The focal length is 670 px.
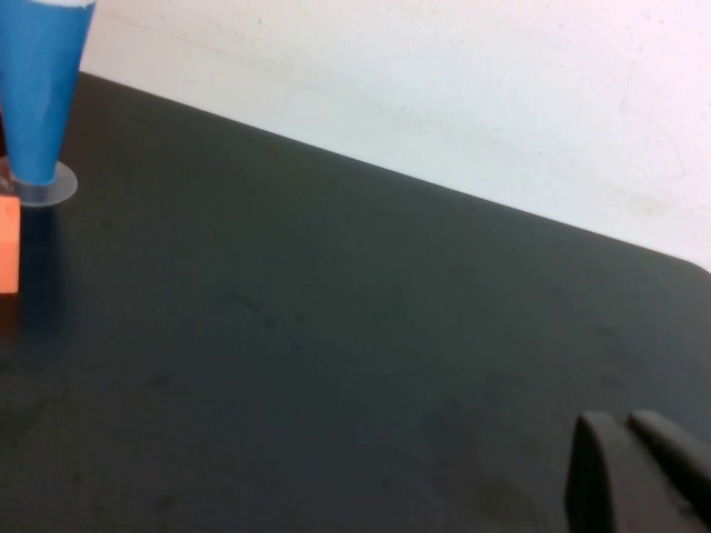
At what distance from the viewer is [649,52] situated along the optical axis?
1.770ft

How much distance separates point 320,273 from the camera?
454 mm

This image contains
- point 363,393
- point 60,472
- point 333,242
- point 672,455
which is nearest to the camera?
point 672,455

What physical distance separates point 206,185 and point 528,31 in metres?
0.274

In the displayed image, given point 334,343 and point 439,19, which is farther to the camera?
point 439,19

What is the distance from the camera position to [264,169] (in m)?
0.526

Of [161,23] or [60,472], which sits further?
[161,23]

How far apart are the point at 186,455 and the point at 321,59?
1.126 feet

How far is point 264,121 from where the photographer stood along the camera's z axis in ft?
1.876

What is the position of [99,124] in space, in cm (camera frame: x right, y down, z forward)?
(-18.3, -11.3, 49.0)

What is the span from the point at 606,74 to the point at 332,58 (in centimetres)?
22.2

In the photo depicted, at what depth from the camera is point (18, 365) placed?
32.0 cm

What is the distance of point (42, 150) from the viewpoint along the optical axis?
1.312 feet

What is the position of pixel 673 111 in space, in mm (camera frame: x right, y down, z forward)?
(271, -143, 575)

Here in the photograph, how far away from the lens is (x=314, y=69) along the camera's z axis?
543 millimetres

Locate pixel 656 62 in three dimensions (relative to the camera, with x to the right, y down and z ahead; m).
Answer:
(0.243, -0.175, 0.545)

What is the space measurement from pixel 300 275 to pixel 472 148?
233 mm

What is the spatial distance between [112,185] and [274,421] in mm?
202

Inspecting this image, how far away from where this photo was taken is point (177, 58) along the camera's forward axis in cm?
53.5

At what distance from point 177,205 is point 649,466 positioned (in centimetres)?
40.0

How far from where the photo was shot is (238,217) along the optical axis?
46.8 cm

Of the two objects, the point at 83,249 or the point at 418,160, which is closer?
the point at 83,249

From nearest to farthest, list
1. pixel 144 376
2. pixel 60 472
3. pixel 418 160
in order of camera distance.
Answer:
1. pixel 60 472
2. pixel 144 376
3. pixel 418 160
